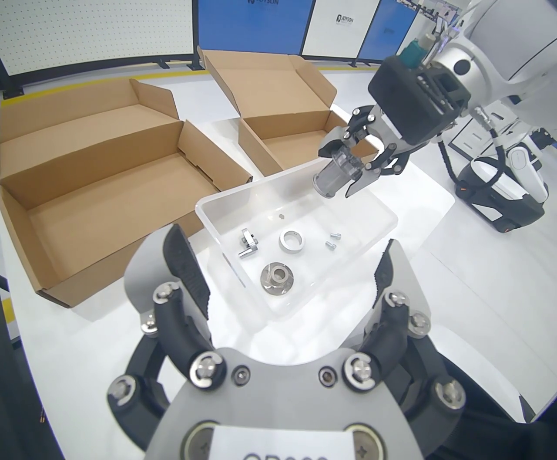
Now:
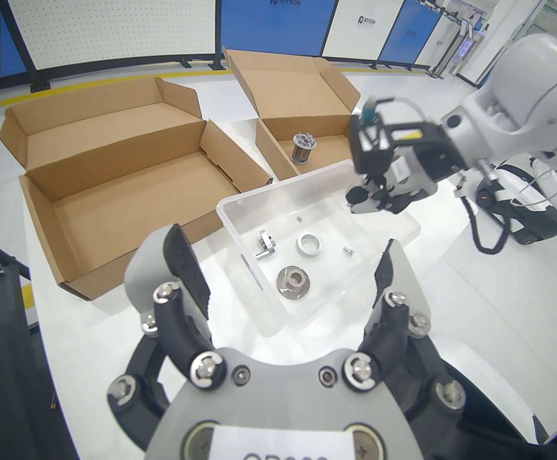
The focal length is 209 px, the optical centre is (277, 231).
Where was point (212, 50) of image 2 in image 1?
[190, 50]
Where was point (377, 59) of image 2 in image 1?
[357, 57]
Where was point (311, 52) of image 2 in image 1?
[290, 51]
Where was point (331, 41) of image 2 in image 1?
[310, 40]
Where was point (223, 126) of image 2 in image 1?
[201, 126]
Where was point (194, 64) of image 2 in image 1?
[172, 64]
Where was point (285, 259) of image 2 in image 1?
[268, 256]
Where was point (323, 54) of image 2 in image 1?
[303, 52]
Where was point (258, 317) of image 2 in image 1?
[243, 315]
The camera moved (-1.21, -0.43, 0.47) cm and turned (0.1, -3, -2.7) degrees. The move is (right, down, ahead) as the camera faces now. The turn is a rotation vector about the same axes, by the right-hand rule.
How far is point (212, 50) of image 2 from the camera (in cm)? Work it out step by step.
Same point in image 1: (190, 50)
Lens distortion: too large to triangulate
Estimated depth ≈ 176.7 cm
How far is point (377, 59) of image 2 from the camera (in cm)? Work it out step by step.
Same point in image 1: (357, 57)
Lens distortion: too large to triangulate
Estimated depth ≈ 313.6 cm
